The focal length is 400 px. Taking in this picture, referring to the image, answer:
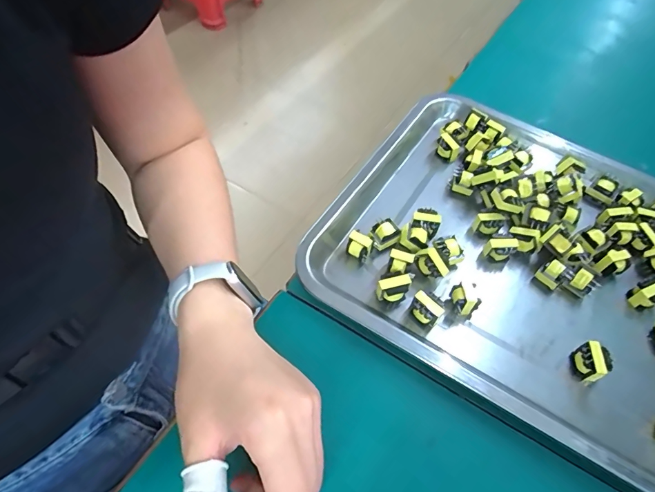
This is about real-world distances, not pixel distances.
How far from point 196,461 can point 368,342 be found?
0.140 m

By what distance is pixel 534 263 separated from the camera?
1.135ft

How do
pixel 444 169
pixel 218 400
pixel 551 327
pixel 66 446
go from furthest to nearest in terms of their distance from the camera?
pixel 444 169
pixel 66 446
pixel 551 327
pixel 218 400

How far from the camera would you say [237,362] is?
0.243m

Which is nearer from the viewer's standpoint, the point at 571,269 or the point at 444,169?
the point at 571,269

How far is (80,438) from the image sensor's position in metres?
0.344

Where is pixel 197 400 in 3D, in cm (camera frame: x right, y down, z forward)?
(-7.2, 8.7, 23.3)

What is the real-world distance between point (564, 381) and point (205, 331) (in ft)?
0.852

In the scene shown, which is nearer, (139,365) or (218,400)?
(218,400)

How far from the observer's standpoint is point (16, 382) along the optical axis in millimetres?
309

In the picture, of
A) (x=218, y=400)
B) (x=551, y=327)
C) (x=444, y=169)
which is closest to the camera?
(x=218, y=400)

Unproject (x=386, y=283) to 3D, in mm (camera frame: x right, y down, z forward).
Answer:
(47, 29, 307)

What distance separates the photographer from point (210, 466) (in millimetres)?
214

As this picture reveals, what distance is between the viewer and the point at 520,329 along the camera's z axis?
30.9 cm

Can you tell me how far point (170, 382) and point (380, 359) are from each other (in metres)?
0.210

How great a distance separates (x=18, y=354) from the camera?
303mm

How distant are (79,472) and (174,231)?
210 millimetres

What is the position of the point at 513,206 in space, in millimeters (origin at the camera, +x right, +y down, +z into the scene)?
(163, -35, 339)

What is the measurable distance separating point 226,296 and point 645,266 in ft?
1.166

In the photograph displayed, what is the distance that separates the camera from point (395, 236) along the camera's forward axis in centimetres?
34.0

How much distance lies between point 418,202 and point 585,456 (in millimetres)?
239

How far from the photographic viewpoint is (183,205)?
34.4 cm

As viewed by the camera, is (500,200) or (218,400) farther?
(500,200)
